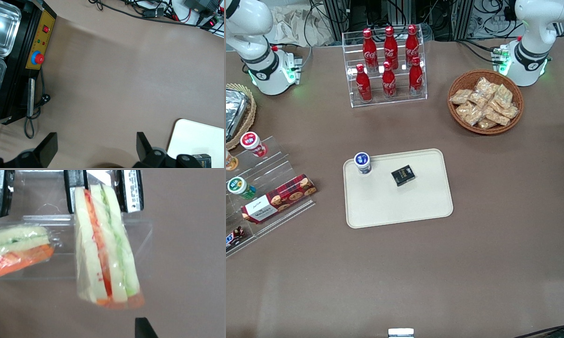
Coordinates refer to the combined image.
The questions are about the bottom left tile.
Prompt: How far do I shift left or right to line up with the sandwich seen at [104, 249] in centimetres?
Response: 3.1 cm right

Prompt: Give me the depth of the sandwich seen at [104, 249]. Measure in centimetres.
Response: 23.5 cm

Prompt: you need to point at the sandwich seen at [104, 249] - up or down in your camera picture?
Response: up

